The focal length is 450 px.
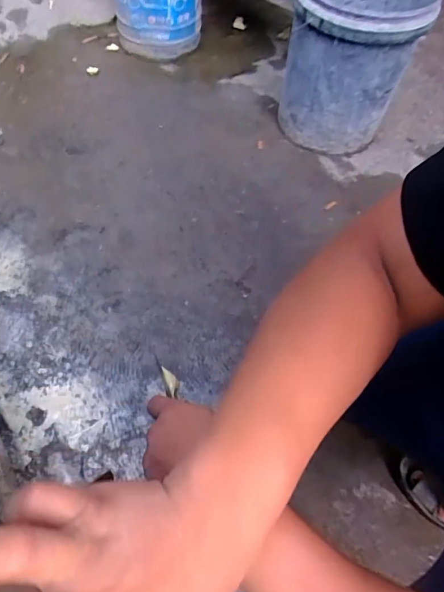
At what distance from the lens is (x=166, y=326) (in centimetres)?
89.9

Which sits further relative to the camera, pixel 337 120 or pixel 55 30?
pixel 55 30

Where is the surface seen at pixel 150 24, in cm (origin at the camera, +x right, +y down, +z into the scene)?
(-21.0, -79.2, 128.0)

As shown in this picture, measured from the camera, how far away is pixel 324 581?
0.259 metres

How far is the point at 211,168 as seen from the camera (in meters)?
1.165

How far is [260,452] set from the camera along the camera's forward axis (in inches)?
10.09

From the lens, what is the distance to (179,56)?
1421 millimetres

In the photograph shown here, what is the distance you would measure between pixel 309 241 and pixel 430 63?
89.0cm

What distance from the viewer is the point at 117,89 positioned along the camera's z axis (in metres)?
1.293

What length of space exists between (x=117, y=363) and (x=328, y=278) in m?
0.603

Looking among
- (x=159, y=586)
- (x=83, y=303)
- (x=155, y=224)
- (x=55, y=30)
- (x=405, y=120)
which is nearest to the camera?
(x=159, y=586)

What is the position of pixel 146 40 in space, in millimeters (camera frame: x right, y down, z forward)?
(-229, -770, 1324)

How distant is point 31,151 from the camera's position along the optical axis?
1116 millimetres

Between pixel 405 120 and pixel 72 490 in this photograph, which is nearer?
pixel 72 490

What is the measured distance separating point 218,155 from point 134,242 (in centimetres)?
36.9

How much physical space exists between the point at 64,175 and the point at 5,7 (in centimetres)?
84.0

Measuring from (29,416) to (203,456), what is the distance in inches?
25.00

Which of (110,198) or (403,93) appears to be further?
(403,93)

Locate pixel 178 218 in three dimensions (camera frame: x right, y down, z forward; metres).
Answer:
(-0.103, -0.182, 1.046)

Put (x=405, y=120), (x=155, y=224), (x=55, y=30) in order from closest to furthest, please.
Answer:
(x=155, y=224), (x=405, y=120), (x=55, y=30)

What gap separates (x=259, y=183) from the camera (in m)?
1.111

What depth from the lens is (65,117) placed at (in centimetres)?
116.2

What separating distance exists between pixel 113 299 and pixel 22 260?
0.227m
